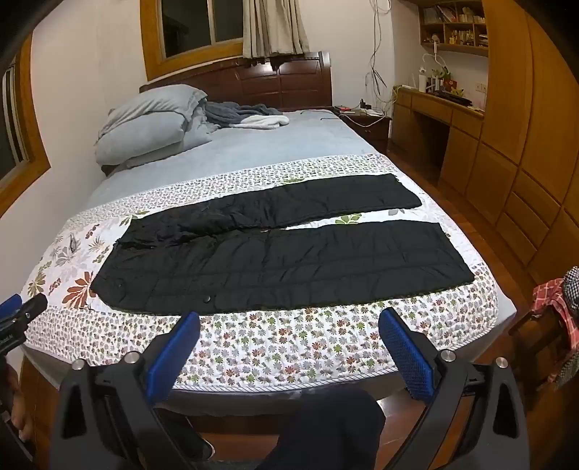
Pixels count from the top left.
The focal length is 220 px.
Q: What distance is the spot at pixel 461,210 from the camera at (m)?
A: 1.346 metres
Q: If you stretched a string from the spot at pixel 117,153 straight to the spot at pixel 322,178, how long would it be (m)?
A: 1.296 metres
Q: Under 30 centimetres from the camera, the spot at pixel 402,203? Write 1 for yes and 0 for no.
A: 0
